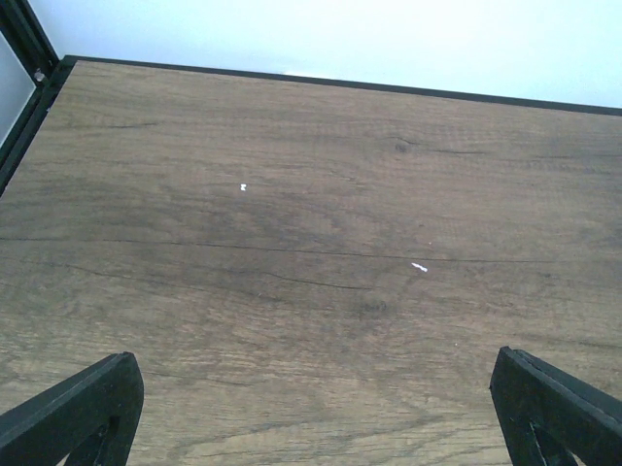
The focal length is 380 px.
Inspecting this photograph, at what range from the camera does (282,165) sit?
39.0 centimetres

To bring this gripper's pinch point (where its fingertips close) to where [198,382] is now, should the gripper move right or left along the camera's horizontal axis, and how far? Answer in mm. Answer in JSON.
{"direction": "left", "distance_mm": 86}

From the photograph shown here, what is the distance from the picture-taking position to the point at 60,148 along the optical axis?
0.375 meters

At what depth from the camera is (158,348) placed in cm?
28.8

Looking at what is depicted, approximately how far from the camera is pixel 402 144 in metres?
0.422

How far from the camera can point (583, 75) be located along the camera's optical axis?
47.1 cm

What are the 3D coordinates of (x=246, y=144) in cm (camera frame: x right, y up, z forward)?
(-7.2, 9.7, 40.0)

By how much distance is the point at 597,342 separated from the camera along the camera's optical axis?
323 millimetres

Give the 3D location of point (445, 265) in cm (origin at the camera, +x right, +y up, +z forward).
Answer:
(12.0, -2.7, 34.8)

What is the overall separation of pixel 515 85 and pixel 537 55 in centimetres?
4.4

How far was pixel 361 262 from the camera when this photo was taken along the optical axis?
1.120ft

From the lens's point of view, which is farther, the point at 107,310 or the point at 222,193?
the point at 222,193

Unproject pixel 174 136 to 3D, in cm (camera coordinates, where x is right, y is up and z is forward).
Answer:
(-14.7, 10.5, 39.6)

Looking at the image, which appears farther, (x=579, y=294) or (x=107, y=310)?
(x=579, y=294)

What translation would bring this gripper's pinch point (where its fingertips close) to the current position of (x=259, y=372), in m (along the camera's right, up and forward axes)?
(-0.042, -0.068, 0.191)

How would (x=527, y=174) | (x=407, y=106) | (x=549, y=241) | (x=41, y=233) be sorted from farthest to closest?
(x=407, y=106) > (x=527, y=174) > (x=549, y=241) > (x=41, y=233)

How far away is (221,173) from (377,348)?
0.221 metres

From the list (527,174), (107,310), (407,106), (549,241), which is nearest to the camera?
(107,310)

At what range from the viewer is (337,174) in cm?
39.1

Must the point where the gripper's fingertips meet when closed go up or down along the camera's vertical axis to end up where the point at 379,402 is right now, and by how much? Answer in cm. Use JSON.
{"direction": "down", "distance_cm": 9.0}

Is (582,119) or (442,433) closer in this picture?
(442,433)

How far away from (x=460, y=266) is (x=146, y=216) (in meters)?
0.290

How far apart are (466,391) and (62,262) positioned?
1.126 ft

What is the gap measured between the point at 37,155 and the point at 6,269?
123mm

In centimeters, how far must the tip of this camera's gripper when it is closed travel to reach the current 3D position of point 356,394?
21.0

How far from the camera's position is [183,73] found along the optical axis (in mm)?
447

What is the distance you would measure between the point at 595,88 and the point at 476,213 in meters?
0.281
